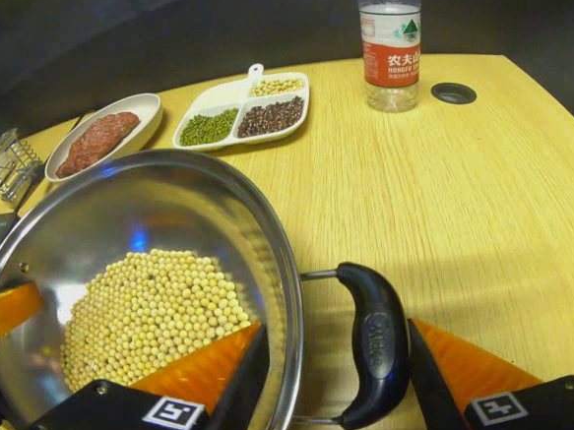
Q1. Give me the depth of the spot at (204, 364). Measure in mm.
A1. 105 mm

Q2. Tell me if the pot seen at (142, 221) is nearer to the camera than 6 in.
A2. nope

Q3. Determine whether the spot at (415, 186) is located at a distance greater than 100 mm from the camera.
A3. yep

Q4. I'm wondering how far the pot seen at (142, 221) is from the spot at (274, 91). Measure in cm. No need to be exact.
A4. 25 cm

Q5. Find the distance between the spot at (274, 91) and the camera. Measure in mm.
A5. 369 mm

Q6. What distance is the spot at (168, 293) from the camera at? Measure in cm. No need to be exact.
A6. 20 cm

